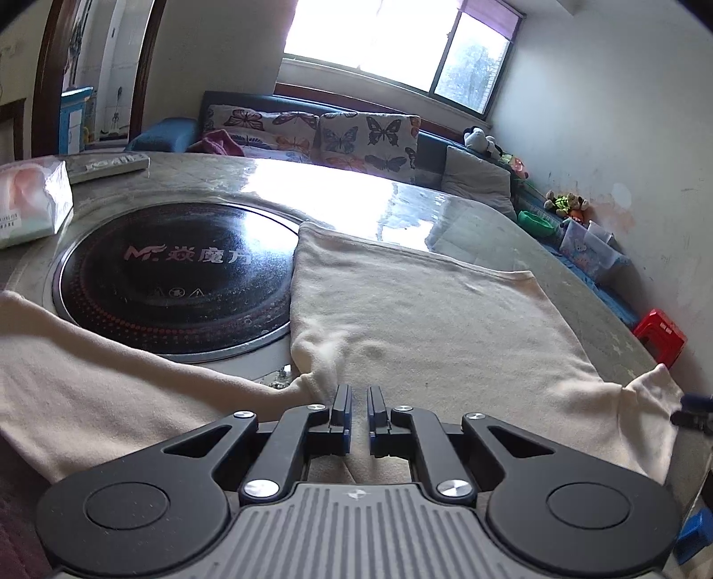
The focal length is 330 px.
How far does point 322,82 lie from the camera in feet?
6.728

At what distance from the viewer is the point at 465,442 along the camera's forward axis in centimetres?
9.5

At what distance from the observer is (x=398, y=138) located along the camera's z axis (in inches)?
68.08

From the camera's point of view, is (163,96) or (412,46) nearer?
(163,96)

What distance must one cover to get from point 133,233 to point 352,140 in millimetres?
1673

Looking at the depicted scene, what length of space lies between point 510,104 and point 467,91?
42.3cm

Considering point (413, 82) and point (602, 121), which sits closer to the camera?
point (602, 121)

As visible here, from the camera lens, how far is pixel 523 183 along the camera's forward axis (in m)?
2.180

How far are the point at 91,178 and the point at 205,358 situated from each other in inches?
13.83

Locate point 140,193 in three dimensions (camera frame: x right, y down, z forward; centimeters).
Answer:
(-25.2, -13.9, 30.4)

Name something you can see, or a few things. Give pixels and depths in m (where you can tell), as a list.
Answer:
- tissue pack (31, 201)
- remote (107, 163): 0.316 m
- red stool (660, 334)
- black induction hob (174, 276): 0.218 m

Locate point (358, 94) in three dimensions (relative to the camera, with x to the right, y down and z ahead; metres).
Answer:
(0.005, -1.730, 2.183)

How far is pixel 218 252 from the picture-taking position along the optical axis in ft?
0.849

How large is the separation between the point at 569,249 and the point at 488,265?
182.1 centimetres

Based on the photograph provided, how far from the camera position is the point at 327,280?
0.257 metres

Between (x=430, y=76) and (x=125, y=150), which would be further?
(x=430, y=76)

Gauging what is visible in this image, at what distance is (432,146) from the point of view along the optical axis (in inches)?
75.13

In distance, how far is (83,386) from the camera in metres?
0.124
